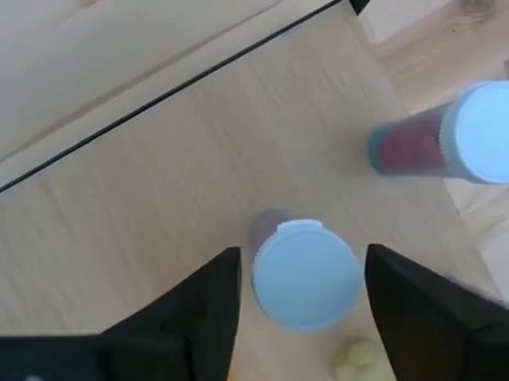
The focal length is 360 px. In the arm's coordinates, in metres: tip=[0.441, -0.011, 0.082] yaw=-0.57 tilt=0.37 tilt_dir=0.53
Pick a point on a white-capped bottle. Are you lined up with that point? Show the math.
White-capped bottle: at (305, 274)
Spot straight below the gripper: (303, 261)
Gap right in the image: about -0.004 m
Gap up in the image: about 0.001 m
Image right, in the arm's axes = (cos(yaw), sin(yaw)) = (cos(-0.57), sin(-0.57)) = (0.842, -0.540)
Image up, in the arm's axes = (-sin(yaw), cos(yaw)) = (0.540, 0.842)
Move = gap right * image right + gap up * image up = -0.004 * (0.842, -0.540) + 0.001 * (0.540, 0.842) = (-0.003, 0.003) m
Goal = tip + move = (0.441, -0.011) + (-0.003, 0.003) = (0.438, -0.008) m
Length of the move = sqrt((-0.003)^2 + 0.003^2) = 0.004 m
Lined up (within 0.02 m)? 0.004 < 0.02, so yes
